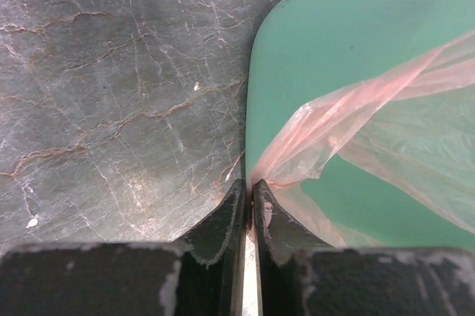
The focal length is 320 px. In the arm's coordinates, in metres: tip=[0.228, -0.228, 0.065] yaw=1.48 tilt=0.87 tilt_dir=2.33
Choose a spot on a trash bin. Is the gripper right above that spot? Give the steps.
Trash bin: at (318, 37)
Spot straight below the gripper: (192, 158)
Offset right in the image ≈ 0.048 m
Offset up in the image ≈ 0.069 m
Image right, in the arm's axes = (cos(yaw), sin(yaw)) = (cos(1.48), sin(1.48)) = (0.091, 0.996)
Image up, in the arm's axes = (-sin(yaw), cos(yaw)) = (-0.996, 0.091)
Move = offset right * image right + offset up * image up = 0.048 * (0.091, 0.996) + 0.069 * (-0.996, 0.091) = (-0.064, 0.054) m
New position = tip + move = (0.228, -0.228) + (-0.064, 0.054) = (0.164, -0.174) m
Length of the move = sqrt((-0.064)^2 + 0.054^2) = 0.084 m
Lined up (within 0.02 m)? 0.084 >= 0.02, so no
